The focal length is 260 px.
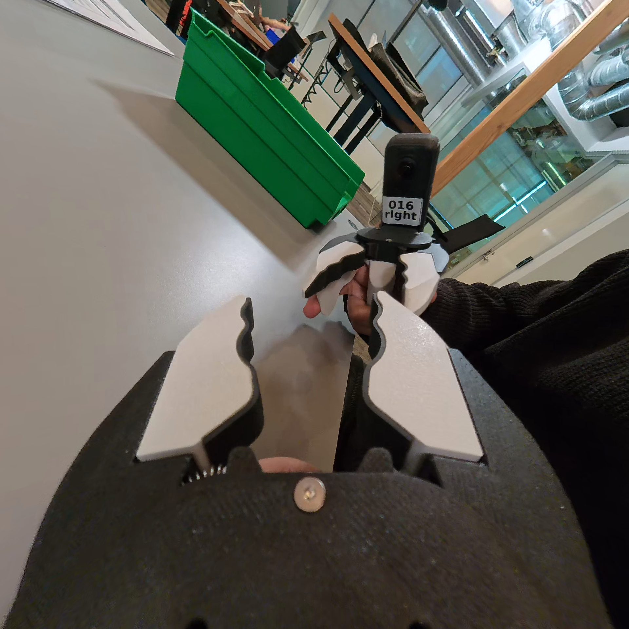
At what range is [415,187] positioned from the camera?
24.5cm

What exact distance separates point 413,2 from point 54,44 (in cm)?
745.9

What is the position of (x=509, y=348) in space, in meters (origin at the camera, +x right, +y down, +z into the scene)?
(0.227, 0.039, 0.307)

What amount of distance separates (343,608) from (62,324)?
0.166 meters

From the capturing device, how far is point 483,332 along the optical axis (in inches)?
14.00

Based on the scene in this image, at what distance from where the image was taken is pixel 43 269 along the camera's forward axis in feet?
0.464

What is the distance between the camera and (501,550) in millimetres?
43

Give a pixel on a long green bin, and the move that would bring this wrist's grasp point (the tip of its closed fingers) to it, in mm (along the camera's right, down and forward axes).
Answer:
(258, 136), offset (-79, -246, 236)

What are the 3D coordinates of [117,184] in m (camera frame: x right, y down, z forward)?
(-0.160, -0.105, 0.213)

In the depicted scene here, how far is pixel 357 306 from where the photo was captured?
275 millimetres

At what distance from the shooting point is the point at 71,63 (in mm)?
271

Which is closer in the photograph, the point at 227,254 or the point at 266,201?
the point at 227,254

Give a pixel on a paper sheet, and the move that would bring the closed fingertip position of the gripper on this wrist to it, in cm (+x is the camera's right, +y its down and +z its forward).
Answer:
[112,20], offset (-31.0, -44.3, 26.2)

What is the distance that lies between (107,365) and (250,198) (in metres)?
0.291

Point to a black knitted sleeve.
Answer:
[510,323]

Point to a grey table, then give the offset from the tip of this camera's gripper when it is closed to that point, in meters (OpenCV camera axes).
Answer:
(102, 238), offset (-0.140, -0.041, 0.032)

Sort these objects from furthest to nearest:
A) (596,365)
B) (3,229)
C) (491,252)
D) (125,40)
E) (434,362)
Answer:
(491,252) > (125,40) > (596,365) > (3,229) > (434,362)

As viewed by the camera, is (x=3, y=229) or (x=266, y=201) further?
(x=266, y=201)

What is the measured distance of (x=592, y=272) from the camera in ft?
1.001

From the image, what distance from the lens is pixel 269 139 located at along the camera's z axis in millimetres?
378
